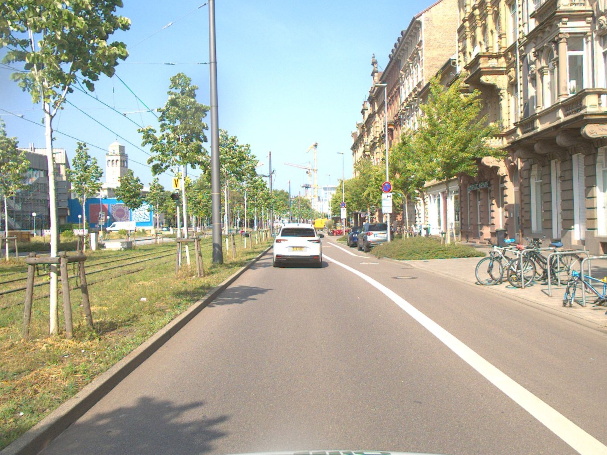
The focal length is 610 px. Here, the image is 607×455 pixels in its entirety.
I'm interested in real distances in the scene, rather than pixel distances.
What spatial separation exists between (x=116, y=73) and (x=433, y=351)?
17.1 feet

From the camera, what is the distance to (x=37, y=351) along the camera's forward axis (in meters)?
7.32

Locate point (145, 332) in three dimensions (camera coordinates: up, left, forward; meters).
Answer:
(-1.34, 2.10, 8.19)

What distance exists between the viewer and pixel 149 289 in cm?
1490

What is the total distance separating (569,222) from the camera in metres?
25.2

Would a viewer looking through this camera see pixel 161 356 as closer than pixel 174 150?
Yes

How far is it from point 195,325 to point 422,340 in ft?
11.4

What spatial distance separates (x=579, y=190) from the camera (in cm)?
2483

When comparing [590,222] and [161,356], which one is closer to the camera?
[161,356]

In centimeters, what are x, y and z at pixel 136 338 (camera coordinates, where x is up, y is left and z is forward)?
(-135, 214, 787)

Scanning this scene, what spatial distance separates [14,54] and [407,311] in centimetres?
725

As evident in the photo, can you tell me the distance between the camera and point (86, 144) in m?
37.5

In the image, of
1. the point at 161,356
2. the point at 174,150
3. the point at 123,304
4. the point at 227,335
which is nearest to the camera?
the point at 161,356

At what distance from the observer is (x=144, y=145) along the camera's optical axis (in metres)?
17.7

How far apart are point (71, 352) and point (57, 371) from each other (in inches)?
38.5

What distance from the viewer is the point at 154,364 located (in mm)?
6774

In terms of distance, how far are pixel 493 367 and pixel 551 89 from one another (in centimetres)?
2088

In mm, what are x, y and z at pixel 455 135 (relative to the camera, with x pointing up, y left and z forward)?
(3757, -6454, 26026)

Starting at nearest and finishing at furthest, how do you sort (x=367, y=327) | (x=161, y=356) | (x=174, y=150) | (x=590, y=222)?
(x=161, y=356) < (x=367, y=327) < (x=174, y=150) < (x=590, y=222)

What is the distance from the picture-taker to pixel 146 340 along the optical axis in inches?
302

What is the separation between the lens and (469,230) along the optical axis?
40.0 metres

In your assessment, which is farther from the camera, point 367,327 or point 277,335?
point 367,327

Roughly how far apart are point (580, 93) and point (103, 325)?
1847 centimetres
